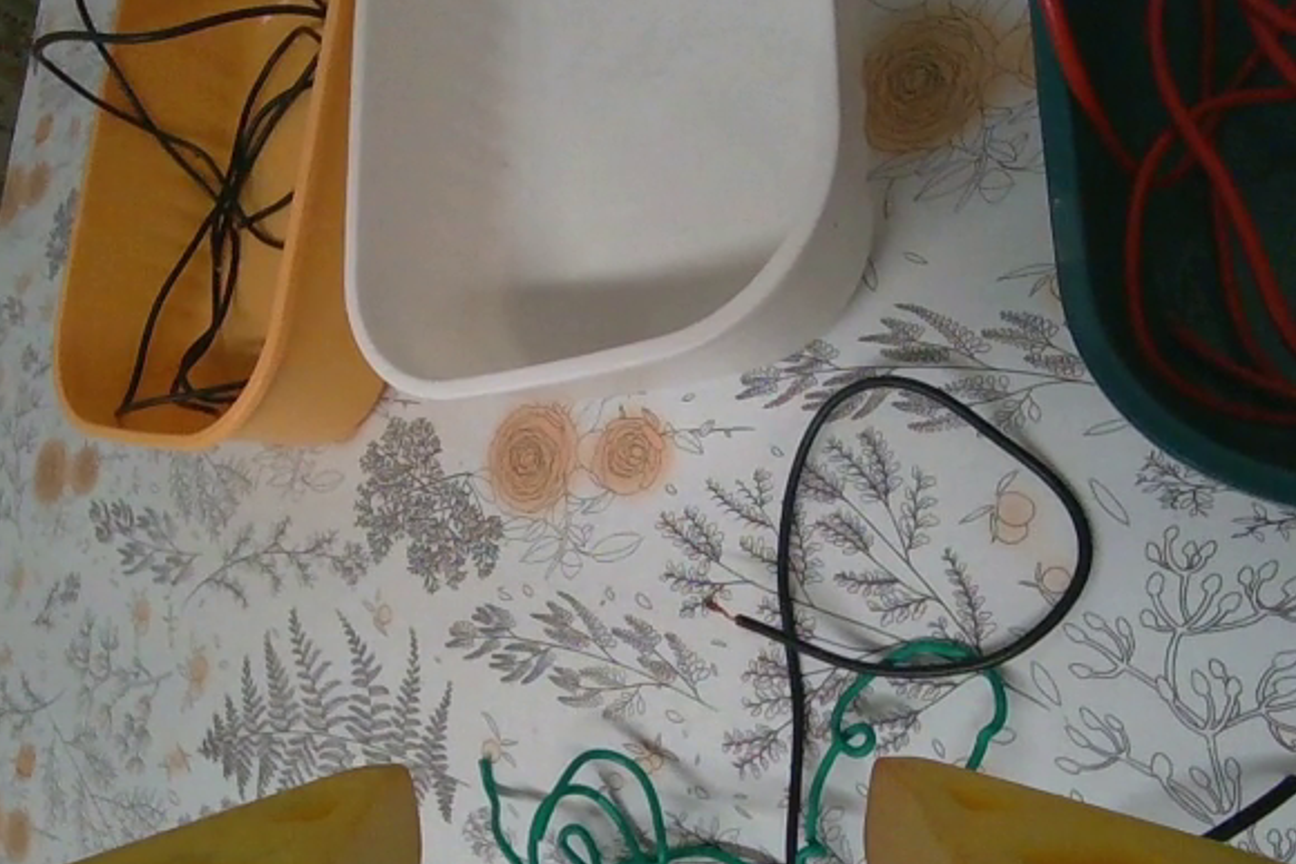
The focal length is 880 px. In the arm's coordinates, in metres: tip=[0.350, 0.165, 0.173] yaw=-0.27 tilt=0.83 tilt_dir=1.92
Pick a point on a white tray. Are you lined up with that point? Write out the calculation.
White tray: pixel (608, 193)
Where the gripper would land, going straight down: (968, 712)
Offset right in the picture ≈ -0.102 m
Offset up in the picture ≈ 0.175 m
Picture right, in the arm's axes = (cos(yaw), sin(yaw)) = (cos(-0.27), sin(-0.27)) = (0.964, -0.267)
Picture up, in the arm's axes = (-sin(yaw), cos(yaw)) = (0.267, 0.964)
Move = offset right * picture right + offset up * picture up = -0.102 * (0.964, -0.267) + 0.175 * (0.267, 0.964) = (-0.052, 0.196) m
Target = tip + move = (0.350, 0.165) + (-0.052, 0.196) = (0.298, 0.361) m
Distance to move = sqrt((-0.052)^2 + 0.196^2) = 0.203 m
Lined up (within 0.02 m)? 0.203 >= 0.02, so no
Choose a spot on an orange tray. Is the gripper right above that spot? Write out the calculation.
Orange tray: pixel (284, 338)
Where the gripper would land, going straight down: (968, 712)
Offset right in the picture ≈ -0.196 m
Offset up in the picture ≈ 0.123 m
Picture right, in the arm's axes = (cos(yaw), sin(yaw)) = (cos(-0.27), sin(-0.27)) = (0.964, -0.267)
Picture up, in the arm's axes = (-sin(yaw), cos(yaw)) = (0.267, 0.964)
Move = offset right * picture right + offset up * picture up = -0.196 * (0.964, -0.267) + 0.123 * (0.267, 0.964) = (-0.156, 0.171) m
Target = tip + move = (0.350, 0.165) + (-0.156, 0.171) = (0.194, 0.336) m
Distance to move = sqrt((-0.156)^2 + 0.171^2) = 0.231 m
Lined up (within 0.02 m)? 0.231 >= 0.02, so no
